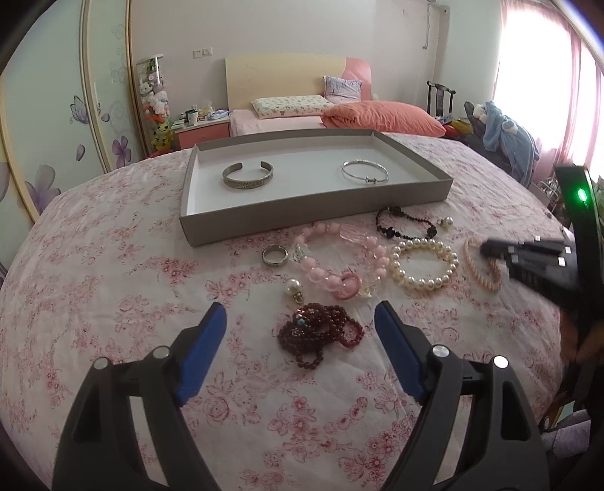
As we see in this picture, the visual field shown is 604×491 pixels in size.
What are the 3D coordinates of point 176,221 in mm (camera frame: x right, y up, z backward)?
(-136, 28, -228)

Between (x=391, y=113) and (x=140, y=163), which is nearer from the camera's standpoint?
(x=140, y=163)

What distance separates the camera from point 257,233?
216 mm

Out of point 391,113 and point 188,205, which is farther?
point 391,113

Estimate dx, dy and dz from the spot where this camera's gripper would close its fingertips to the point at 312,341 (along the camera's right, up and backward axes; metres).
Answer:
(0.007, -0.024, -0.004)

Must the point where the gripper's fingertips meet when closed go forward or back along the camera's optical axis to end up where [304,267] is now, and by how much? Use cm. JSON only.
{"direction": "forward", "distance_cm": 5.0}

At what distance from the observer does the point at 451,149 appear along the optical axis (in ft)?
1.576

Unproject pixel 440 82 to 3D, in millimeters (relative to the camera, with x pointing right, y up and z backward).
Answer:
(1828, 2148, -2041)

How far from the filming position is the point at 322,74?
5.896ft

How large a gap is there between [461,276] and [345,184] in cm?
17.8

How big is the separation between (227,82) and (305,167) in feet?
6.471

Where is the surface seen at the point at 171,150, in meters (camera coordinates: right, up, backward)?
(-1.135, 0.838, -1.676)

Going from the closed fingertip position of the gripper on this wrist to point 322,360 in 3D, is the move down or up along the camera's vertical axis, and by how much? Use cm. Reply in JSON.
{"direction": "down", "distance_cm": 3.7}

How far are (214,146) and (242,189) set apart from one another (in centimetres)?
12.2

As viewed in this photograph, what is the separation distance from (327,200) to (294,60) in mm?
2215

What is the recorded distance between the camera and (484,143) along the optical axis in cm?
135.2

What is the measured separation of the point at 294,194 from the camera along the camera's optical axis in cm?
26.3

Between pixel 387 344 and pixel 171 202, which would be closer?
pixel 387 344

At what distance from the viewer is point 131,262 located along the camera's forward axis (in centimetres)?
18.3

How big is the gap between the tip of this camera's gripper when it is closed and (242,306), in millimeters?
52

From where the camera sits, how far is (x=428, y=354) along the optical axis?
0.066 meters

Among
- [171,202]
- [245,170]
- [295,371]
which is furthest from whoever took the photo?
[245,170]

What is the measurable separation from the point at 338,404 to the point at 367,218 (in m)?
0.180

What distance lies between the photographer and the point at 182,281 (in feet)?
0.563

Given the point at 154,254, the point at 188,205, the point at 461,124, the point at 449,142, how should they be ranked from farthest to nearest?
the point at 461,124 > the point at 449,142 > the point at 188,205 > the point at 154,254

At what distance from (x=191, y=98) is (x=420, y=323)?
232.9cm

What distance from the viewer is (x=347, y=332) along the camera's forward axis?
147 mm
